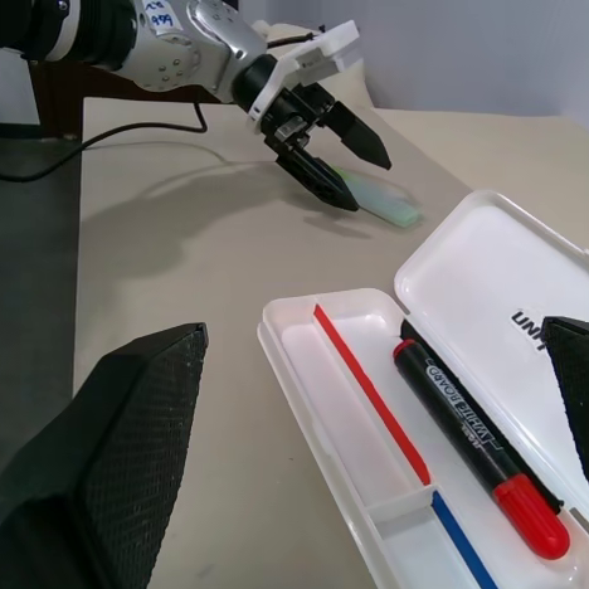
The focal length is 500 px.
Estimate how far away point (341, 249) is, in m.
0.426
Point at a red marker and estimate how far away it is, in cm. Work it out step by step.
Position in the image: (512, 490)
Opposite edges: (401, 342), (561, 555)
Span in pixels = √((561 - 401)² + (555 - 342)²) = 266 px
Real span ≈ 13.8 cm
Distance from the camera = focal length × real span / span in pixels = 500 × 13.8 / 266 = 25.9 cm
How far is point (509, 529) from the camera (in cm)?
23.4
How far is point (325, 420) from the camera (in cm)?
27.2
